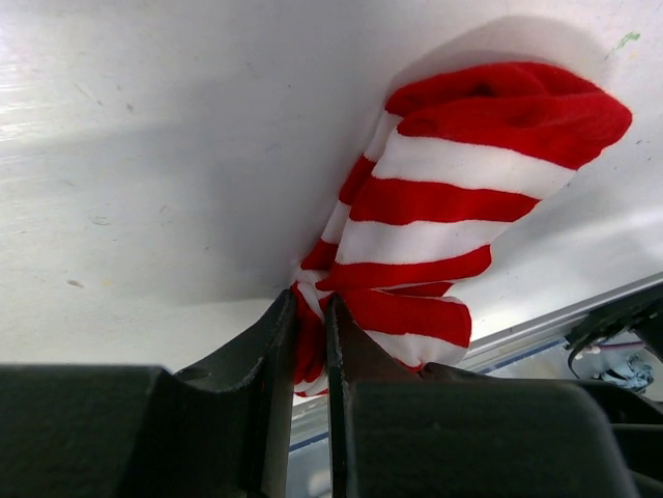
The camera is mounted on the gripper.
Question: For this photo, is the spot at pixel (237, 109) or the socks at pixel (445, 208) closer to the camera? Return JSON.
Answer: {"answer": "spot at pixel (237, 109)"}

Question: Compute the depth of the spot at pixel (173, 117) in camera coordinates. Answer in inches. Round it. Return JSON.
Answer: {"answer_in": 3}

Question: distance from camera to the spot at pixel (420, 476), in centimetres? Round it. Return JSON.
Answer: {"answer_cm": 3}

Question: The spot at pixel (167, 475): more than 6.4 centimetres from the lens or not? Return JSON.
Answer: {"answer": false}

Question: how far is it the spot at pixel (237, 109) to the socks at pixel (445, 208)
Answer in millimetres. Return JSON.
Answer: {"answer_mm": 74}

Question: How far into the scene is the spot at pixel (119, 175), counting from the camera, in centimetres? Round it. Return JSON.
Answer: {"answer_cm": 9}

